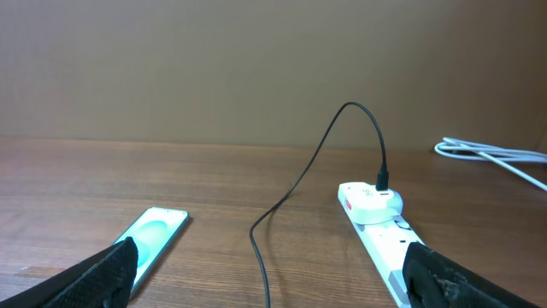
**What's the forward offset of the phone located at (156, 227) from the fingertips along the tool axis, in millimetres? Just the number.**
231

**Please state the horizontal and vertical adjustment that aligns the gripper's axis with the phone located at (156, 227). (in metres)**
left 0.158, down 0.179

